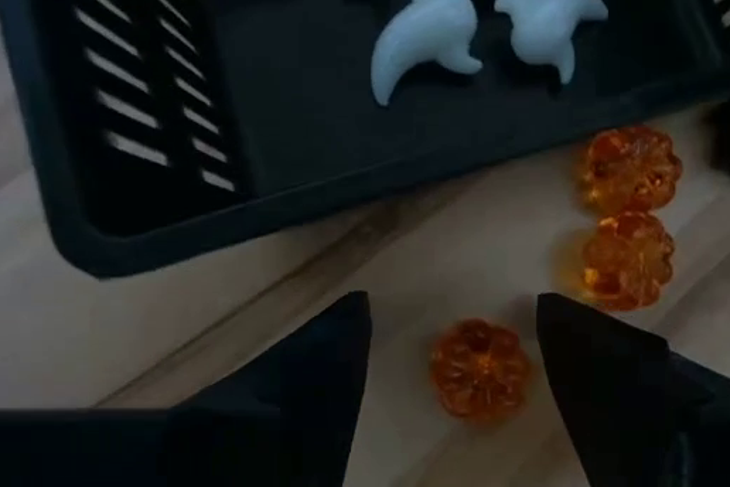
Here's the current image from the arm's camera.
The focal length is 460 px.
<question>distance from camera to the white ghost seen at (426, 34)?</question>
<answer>4.1 inches</answer>
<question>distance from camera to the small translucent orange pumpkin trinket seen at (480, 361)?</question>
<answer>4.2 inches</answer>
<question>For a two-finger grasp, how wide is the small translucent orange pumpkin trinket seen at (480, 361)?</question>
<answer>0.9 inches</answer>
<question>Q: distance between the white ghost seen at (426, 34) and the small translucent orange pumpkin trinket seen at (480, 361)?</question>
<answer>3.0 inches</answer>
